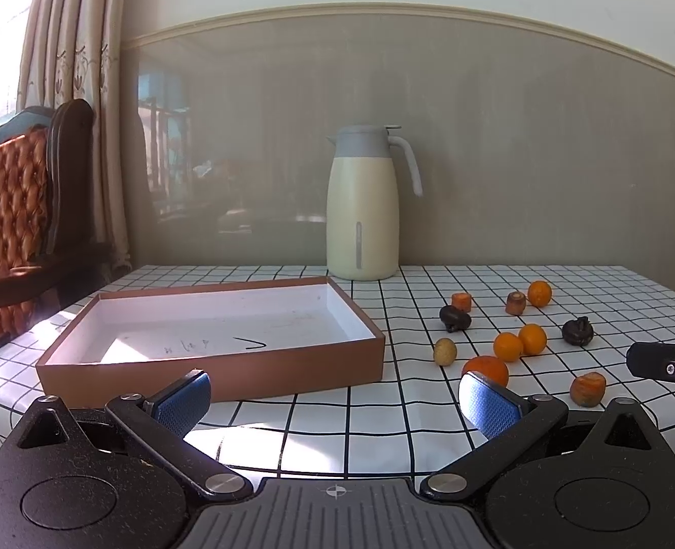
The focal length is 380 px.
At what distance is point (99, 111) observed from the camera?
0.69m

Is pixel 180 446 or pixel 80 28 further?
pixel 80 28

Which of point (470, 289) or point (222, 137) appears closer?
point (470, 289)

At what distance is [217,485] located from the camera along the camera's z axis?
5.9 centimetres

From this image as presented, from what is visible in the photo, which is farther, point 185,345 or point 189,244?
point 189,244

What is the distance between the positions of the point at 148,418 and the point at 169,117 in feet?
2.74

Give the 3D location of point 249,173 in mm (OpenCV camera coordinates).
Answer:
(-185, -212, 766)

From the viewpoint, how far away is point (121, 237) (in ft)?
2.56

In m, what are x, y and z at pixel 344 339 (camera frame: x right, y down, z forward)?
(0.008, 0.074, 0.433)

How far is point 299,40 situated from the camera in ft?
2.26

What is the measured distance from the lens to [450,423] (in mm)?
279

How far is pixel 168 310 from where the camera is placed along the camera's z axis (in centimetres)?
47.5

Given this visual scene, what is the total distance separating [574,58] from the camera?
2.133ft

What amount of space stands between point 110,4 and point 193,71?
314 mm

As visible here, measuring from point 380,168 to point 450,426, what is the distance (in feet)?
1.52

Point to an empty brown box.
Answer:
(215, 369)

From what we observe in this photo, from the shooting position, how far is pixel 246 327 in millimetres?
465

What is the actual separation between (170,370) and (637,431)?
0.31m
